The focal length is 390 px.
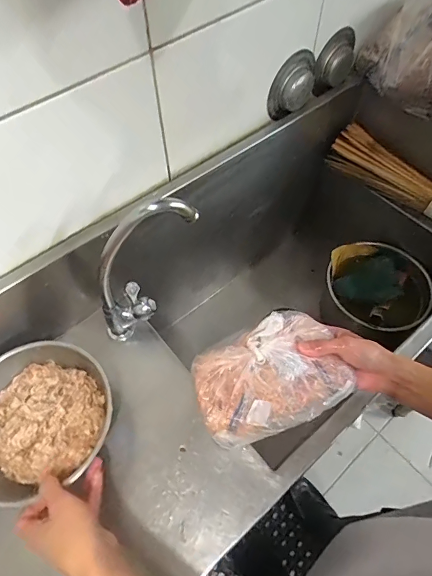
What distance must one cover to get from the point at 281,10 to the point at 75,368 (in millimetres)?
570

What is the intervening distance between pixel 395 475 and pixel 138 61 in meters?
1.419

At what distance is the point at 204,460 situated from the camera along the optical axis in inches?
20.29

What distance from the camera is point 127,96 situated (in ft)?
1.471

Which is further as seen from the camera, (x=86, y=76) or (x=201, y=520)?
(x=201, y=520)

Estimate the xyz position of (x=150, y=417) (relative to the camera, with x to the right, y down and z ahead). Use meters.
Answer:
(-0.092, 0.183, 0.549)

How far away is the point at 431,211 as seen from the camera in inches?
27.35

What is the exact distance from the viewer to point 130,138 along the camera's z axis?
1.637ft

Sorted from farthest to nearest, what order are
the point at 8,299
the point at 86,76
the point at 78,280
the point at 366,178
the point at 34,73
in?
the point at 366,178, the point at 78,280, the point at 8,299, the point at 86,76, the point at 34,73

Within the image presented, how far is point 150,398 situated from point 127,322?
0.380ft

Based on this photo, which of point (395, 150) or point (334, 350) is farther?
point (395, 150)

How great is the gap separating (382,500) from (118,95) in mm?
1395

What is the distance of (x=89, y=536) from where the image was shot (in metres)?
0.373

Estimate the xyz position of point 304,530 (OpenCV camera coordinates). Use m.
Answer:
(0.273, 0.748, 1.202)

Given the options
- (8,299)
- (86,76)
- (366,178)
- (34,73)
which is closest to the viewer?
(34,73)

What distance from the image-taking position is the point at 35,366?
0.540m

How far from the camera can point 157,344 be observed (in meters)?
0.609

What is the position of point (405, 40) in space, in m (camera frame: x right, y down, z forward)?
(0.294, -0.384, 0.605)

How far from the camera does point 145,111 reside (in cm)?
48.0

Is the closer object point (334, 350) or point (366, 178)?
point (334, 350)

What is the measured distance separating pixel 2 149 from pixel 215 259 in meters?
0.482

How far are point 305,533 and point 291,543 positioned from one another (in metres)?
0.053

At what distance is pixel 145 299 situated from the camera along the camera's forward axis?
56.8 cm
